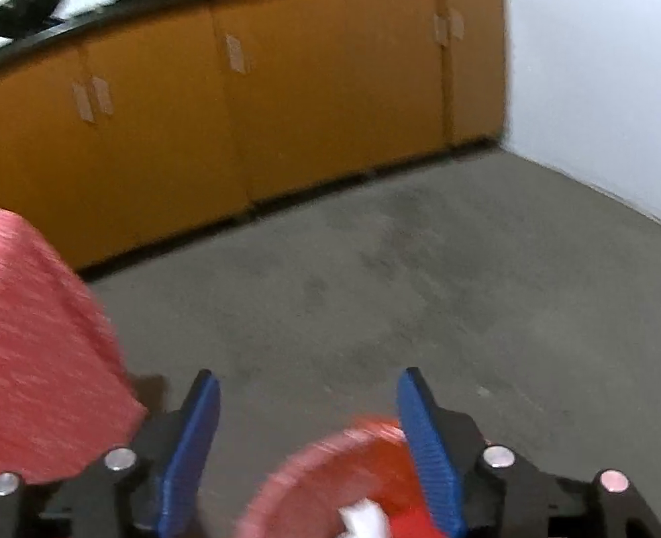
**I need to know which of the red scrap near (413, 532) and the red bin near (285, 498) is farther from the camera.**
the red scrap

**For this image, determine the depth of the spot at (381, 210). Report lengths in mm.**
1342 millimeters

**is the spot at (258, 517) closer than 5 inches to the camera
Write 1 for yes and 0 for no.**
0

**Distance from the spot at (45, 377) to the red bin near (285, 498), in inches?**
11.0 inches

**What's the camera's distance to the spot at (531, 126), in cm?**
153.3 centimeters

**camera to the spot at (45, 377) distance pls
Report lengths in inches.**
13.8 inches

